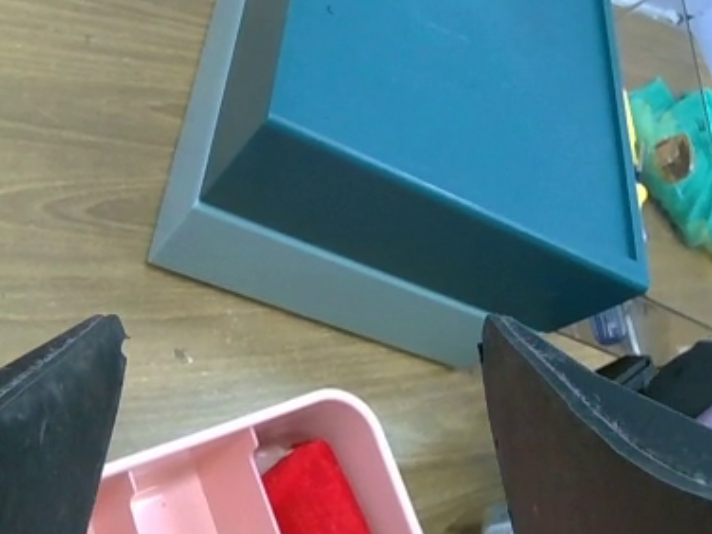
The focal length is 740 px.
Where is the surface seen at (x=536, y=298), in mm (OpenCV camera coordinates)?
(101, 17, 421)

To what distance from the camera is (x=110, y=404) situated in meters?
0.140

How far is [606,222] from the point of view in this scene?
41.0cm

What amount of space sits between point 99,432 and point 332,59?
0.247 metres

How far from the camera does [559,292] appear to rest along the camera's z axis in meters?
0.412

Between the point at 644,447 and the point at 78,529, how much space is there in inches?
3.55

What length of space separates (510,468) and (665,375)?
0.252 meters

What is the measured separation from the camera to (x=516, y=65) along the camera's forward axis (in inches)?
16.62

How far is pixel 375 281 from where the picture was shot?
1.367 feet

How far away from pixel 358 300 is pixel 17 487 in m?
0.346

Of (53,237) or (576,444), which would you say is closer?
(576,444)

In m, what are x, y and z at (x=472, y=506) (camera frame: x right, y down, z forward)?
(0.075, 0.155, 0.489)

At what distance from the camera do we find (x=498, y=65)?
0.413m

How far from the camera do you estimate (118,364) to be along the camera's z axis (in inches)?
5.78

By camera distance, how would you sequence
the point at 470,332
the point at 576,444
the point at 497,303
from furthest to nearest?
the point at 470,332 → the point at 497,303 → the point at 576,444

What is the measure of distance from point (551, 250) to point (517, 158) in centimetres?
5.2

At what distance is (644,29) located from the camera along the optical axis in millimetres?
679

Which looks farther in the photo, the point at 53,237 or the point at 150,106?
the point at 150,106

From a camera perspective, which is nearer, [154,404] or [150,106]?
[154,404]

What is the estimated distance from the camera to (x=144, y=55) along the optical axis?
0.484 metres

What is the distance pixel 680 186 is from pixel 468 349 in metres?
0.257

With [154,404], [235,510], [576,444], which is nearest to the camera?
[576,444]

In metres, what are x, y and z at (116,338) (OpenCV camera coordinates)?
(-0.048, 0.014, 0.146)
